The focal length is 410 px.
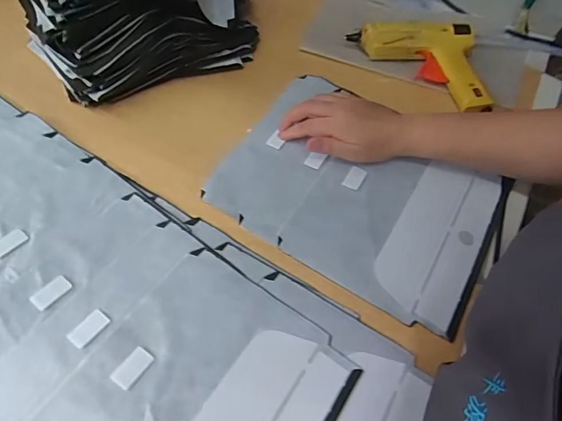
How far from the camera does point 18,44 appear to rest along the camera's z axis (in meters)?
0.565

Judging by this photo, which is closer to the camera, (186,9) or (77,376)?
(77,376)

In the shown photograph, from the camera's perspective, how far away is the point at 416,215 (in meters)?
0.462

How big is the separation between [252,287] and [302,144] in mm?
198

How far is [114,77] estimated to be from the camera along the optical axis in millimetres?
500

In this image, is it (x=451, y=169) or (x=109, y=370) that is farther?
(x=451, y=169)

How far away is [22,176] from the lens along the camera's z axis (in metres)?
0.450

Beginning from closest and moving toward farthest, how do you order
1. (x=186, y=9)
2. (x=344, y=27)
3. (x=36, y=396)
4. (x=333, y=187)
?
(x=36, y=396), (x=333, y=187), (x=186, y=9), (x=344, y=27)

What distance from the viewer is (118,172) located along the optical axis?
468mm

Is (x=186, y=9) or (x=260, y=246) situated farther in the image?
(x=186, y=9)

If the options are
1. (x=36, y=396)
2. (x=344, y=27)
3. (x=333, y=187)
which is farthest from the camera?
(x=344, y=27)

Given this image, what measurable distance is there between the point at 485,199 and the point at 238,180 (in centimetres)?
29.0

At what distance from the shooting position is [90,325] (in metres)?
0.358

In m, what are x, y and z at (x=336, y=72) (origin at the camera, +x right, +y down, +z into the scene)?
(0.082, -0.204, 0.603)

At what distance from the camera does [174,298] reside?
38.2 centimetres

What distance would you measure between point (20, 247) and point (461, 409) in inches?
16.06

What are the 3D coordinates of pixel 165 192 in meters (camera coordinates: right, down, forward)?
(-0.130, -0.020, 0.458)

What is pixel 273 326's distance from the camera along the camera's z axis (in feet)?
1.248

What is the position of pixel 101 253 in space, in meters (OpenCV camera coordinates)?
(-0.179, 0.043, 0.407)

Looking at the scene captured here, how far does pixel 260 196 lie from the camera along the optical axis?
46.6cm

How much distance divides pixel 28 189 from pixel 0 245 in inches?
2.73

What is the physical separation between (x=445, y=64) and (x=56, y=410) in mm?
605

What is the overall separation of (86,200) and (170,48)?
0.225m
